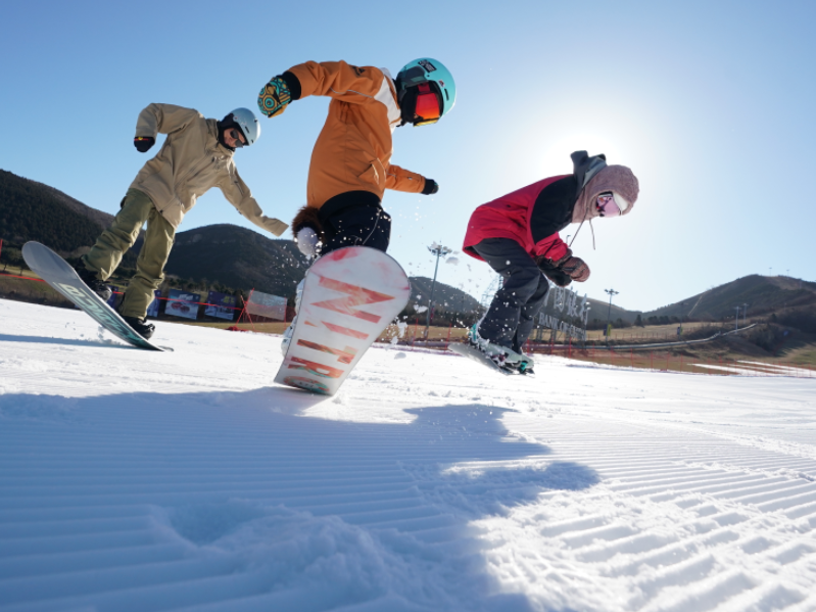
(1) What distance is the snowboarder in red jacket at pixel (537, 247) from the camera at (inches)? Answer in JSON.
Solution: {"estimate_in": 126.2}
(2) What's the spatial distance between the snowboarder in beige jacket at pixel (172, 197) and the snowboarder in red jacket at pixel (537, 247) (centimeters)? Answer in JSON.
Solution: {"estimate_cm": 216.2}
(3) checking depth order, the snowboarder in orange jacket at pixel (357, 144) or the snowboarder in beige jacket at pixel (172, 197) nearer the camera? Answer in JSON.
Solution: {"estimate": "snowboarder in orange jacket"}
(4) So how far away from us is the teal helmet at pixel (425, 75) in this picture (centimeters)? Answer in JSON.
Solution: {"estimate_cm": 266.7}
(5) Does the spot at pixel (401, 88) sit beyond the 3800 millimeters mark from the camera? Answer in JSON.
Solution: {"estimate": false}
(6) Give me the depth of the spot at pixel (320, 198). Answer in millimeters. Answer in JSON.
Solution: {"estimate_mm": 2423}
